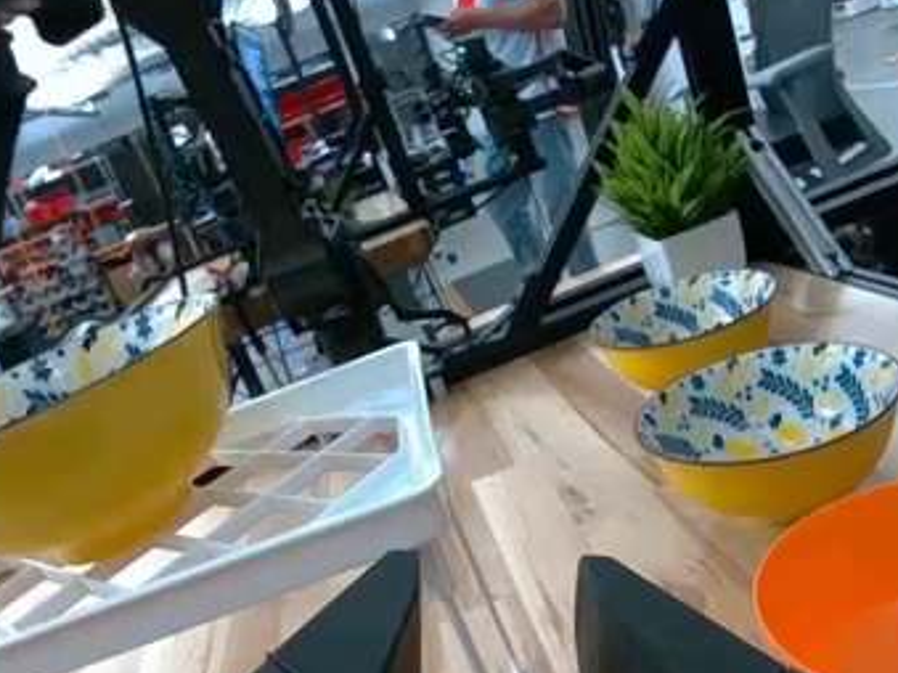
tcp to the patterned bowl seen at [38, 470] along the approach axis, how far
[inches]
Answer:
~4.8 inches.
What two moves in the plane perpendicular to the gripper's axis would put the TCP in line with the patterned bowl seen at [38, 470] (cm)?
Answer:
12.0 centimeters to the left / 3.0 centimeters down.
